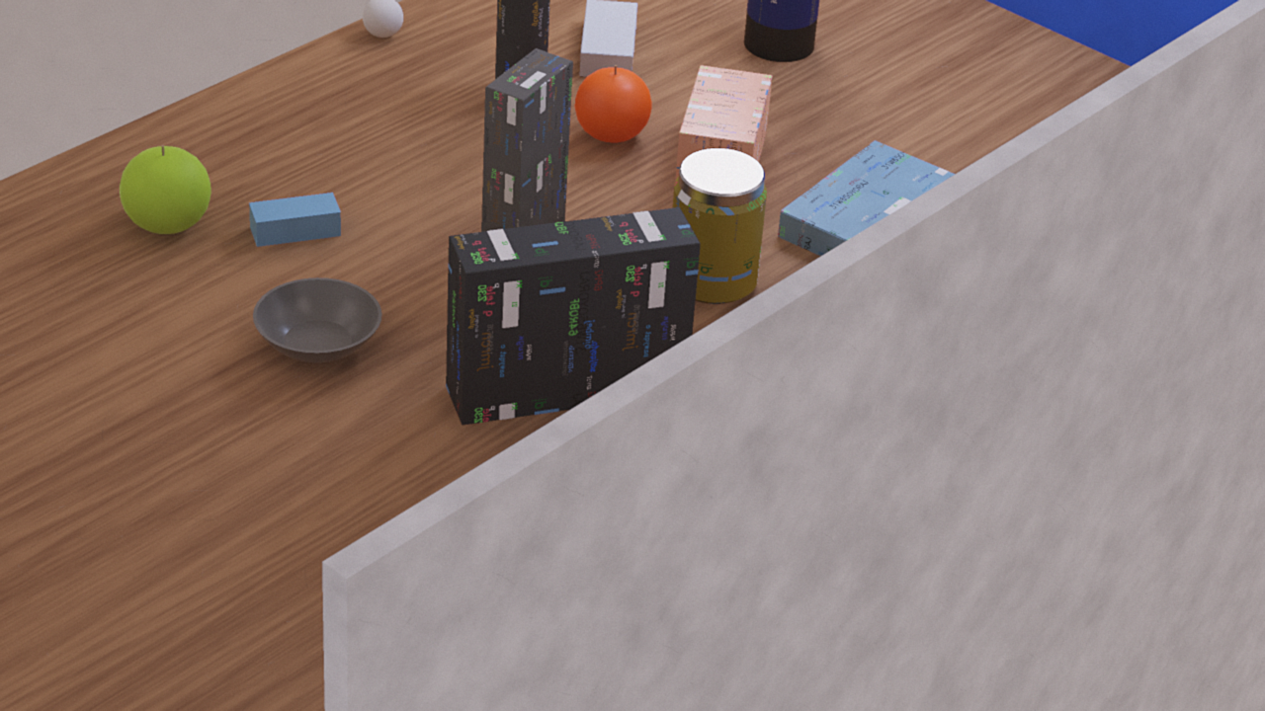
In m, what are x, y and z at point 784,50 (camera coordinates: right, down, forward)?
(0.160, -0.322, 2.782)

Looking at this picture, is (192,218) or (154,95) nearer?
(192,218)

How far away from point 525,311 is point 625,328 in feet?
0.312

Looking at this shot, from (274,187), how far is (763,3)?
568 millimetres

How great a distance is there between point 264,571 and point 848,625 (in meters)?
0.469

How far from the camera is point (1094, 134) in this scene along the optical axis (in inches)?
76.52

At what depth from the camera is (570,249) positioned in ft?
7.226

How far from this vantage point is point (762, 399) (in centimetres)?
174.3

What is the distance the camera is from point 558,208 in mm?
2476

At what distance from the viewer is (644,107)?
2611 millimetres

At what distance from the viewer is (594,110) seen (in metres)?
2.600

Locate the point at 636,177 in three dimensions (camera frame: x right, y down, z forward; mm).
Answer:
(4, -176, 2594)

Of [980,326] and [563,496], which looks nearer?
[563,496]

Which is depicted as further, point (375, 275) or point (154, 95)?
point (154, 95)

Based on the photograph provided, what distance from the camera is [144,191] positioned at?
241.8cm

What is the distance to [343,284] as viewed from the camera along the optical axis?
7.764 ft

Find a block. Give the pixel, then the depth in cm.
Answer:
(295, 219), 245.5 cm

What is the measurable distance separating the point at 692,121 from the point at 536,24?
0.203 m
